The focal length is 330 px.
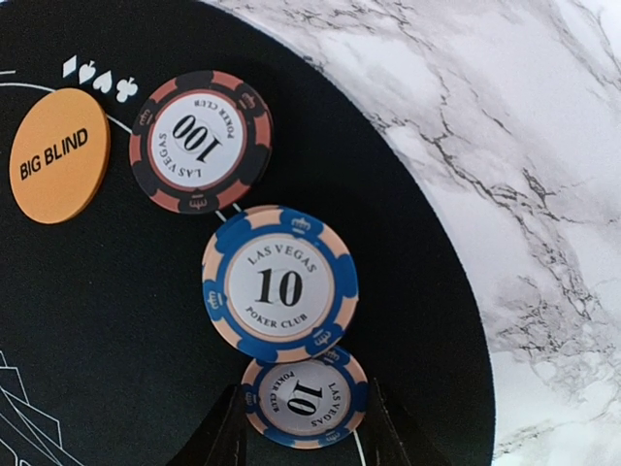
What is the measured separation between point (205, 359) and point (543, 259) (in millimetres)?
122

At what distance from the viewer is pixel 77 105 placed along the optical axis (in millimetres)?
92

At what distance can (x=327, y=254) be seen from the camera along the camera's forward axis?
0.081m

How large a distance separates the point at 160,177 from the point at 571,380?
17.1cm

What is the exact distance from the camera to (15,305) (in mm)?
96

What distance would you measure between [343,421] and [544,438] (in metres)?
0.101

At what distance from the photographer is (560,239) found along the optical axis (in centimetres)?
9.9

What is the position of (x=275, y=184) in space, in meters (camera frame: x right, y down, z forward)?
(-0.008, -0.013, 0.096)

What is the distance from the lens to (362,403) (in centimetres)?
9.0

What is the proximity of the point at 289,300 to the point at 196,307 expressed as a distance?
1.29 inches

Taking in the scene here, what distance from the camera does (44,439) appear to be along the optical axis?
0.097 meters

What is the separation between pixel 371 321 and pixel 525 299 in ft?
0.194

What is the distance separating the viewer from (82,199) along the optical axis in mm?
93

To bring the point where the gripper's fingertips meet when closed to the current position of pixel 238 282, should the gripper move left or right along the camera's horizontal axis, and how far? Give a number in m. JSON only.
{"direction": "left", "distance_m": 0.017}

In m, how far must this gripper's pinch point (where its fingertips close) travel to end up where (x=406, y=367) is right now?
0.033

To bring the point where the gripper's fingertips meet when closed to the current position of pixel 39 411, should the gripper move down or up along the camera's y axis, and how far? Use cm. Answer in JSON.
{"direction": "down", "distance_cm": 2.5}

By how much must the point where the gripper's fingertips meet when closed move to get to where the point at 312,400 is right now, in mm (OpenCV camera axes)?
(2, -2, -4)

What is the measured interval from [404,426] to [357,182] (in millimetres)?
67

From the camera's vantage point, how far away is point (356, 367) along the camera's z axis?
0.091 meters

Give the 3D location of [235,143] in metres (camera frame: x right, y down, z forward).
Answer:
(-0.017, -0.022, 0.083)

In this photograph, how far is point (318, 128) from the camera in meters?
0.096

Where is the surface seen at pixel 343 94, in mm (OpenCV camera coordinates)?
(13, -42, 96)
